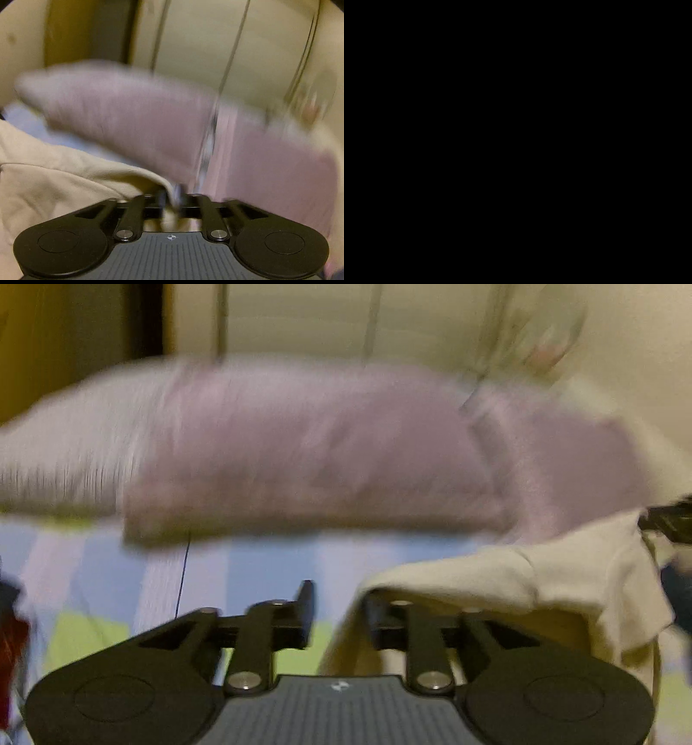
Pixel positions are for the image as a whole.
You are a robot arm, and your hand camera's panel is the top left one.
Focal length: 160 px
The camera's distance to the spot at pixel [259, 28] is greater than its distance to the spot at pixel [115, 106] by 2 feet.
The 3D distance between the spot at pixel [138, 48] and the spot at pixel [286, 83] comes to 6 feet.
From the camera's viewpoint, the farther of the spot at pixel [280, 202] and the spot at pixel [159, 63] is the spot at pixel [159, 63].
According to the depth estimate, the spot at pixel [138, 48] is 6 feet from the camera.
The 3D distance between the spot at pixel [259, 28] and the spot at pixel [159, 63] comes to 4 feet.
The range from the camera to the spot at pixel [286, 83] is 5 feet.
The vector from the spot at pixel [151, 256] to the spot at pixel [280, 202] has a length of 2 feet.
